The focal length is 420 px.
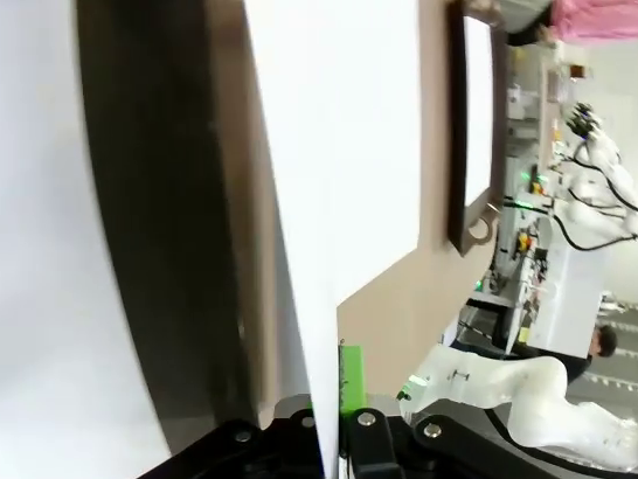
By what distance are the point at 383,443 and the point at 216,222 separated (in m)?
0.15

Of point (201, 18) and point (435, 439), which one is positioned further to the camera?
point (201, 18)

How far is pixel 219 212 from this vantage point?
209 millimetres

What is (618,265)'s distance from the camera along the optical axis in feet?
14.48

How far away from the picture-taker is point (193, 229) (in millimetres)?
214

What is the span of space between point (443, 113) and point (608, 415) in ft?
2.42

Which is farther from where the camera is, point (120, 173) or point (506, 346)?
point (506, 346)

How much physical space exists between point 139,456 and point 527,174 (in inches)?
98.61

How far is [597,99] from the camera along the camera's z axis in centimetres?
400.9

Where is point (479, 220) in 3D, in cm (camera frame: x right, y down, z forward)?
(29.4, -3.5, 73.6)

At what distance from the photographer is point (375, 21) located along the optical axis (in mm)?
351

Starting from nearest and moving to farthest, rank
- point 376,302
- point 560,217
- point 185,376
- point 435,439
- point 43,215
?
1. point 435,439
2. point 43,215
3. point 185,376
4. point 376,302
5. point 560,217

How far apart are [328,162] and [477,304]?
8.437ft

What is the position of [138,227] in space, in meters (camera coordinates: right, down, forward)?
(-0.089, -0.006, 0.195)

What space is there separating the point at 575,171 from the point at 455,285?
87.68 inches

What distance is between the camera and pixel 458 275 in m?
0.72

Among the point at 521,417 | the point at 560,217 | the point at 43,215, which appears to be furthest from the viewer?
the point at 560,217

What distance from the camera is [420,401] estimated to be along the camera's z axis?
906 millimetres

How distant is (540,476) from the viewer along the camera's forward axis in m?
0.08

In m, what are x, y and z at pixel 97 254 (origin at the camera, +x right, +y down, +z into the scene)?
(-0.104, 0.007, 0.179)

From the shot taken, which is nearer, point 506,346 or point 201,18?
point 201,18

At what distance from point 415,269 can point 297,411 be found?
1.439 ft

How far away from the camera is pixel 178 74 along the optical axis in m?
0.18
